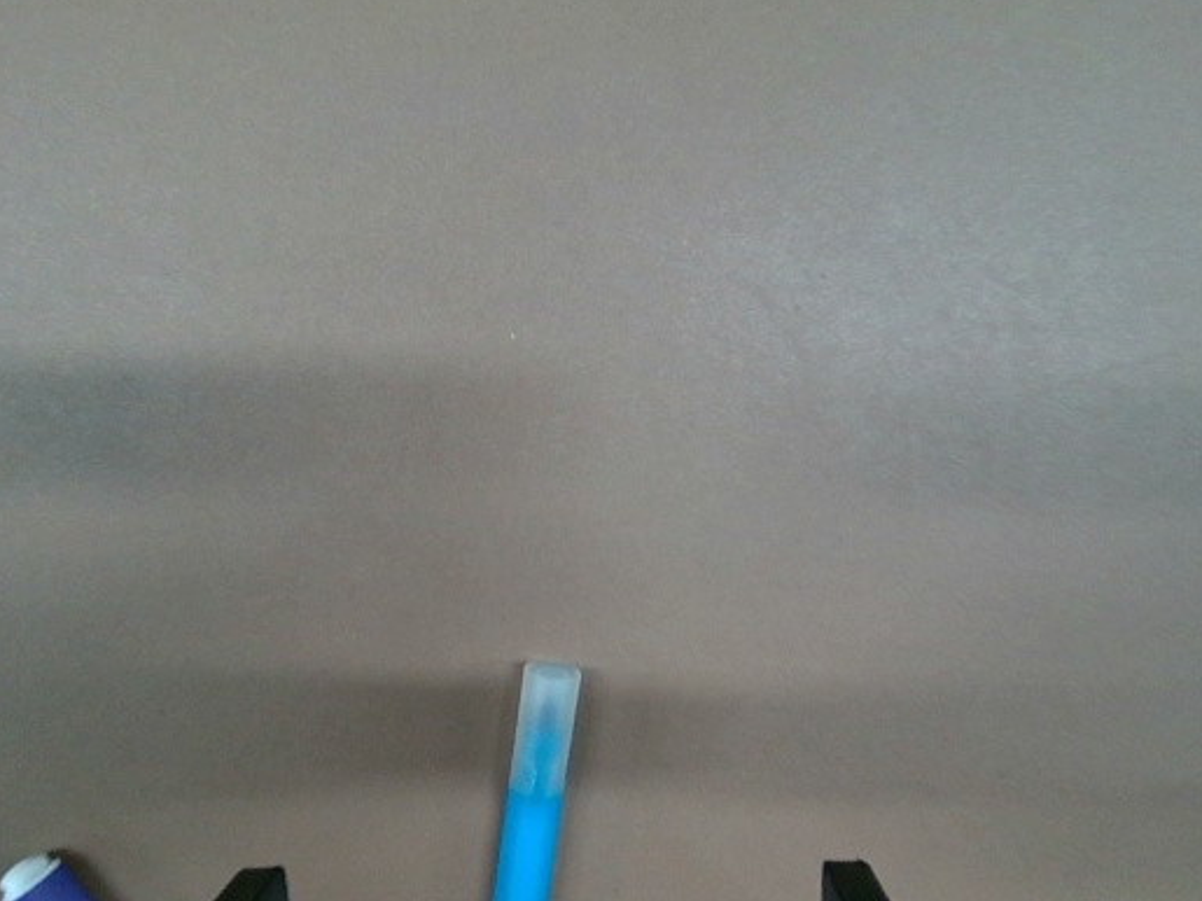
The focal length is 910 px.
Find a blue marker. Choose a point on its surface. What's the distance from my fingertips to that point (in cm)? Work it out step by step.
Where the fingertips would meet: pixel (557, 878), depth ≈ 16.4 cm
Blue marker: pixel (551, 685), depth ≈ 24.1 cm
Ahead = object depth - fingertip depth = 24.1 - 16.4 = 7.7 cm
Right of the fingertips ≈ -0.7 cm
Down from the fingertips ≈ -2.4 cm
Total distance = sqrt(ahead^2 + right^2 + down^2) = sqrt(7.7^2 + (-0.7)^2 + (-2.4)^2) = 8.1 cm
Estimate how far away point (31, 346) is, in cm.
22.0
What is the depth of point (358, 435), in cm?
22.9
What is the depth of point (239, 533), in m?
0.232
